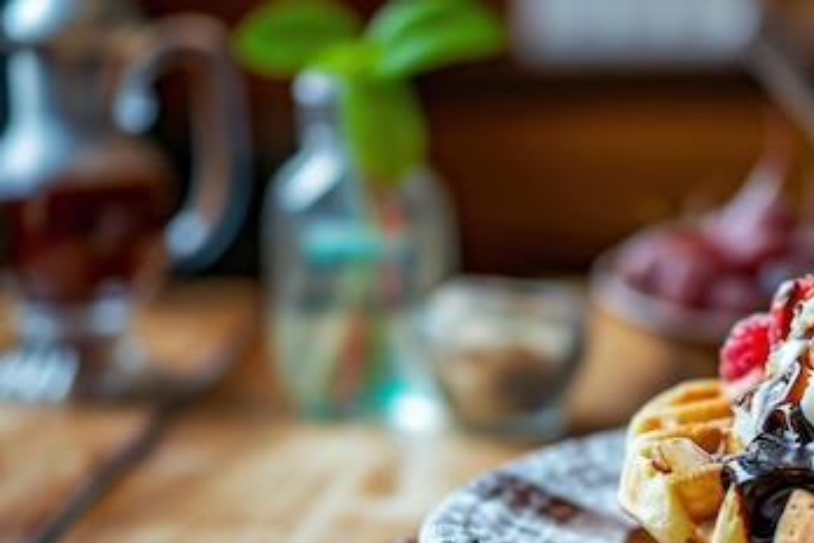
### Sanity check: how long is the glass bottle really (millimetres)? Roughly is fine. Don't use digits.
one hundred two millimetres

### How wide should I open the fingers to get around the glass bottle (millimetres)? Roughly is fine. Don't use digits.
fifty-seven millimetres

